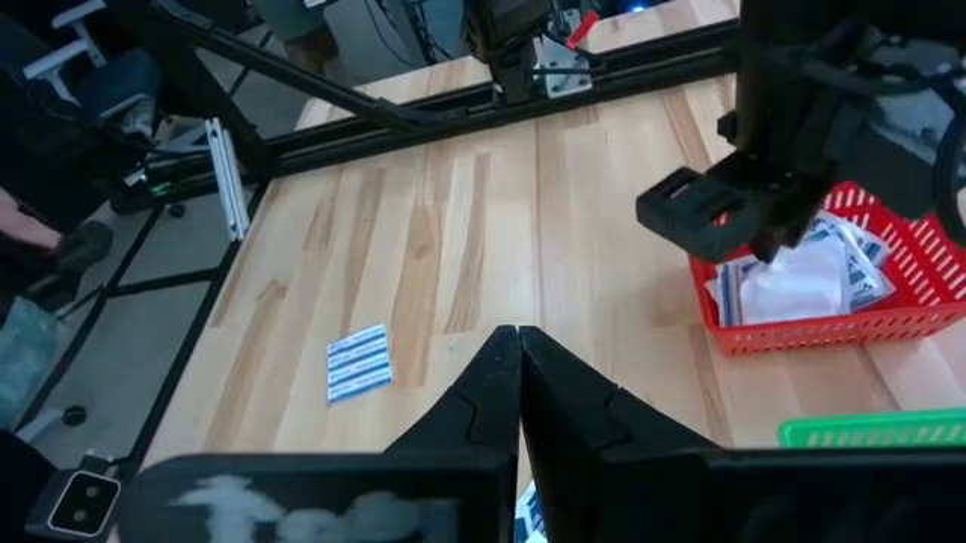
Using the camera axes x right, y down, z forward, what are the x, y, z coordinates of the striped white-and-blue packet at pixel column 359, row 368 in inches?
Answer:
-4.1, 3.5, 17.3
